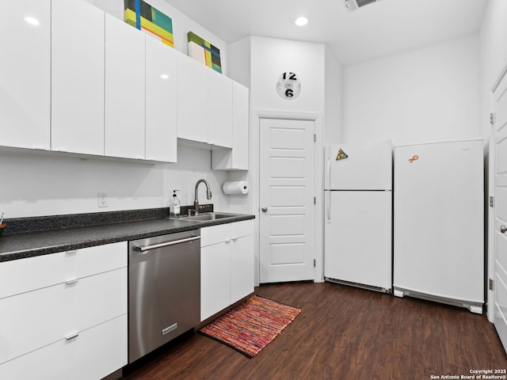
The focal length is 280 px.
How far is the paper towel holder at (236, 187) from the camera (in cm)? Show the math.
Endpoints: (222, 188), (248, 187)
True size ≈ 31.2 cm
Size in pixels = sqrt((248 - 222)^2 + (188 - 187)^2) = 26 px
Distance = focal length * true size / size in pixels = 280 * 31.2 / 26 = 336.0 cm
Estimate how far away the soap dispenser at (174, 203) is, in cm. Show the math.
Endpoints: (174, 189), (174, 217)
True size ≈ 26.9 cm
Size in pixels = 217 - 189 = 28 px
Distance = focal length * true size / size in pixels = 280 * 26.9 / 28 = 269.0 cm
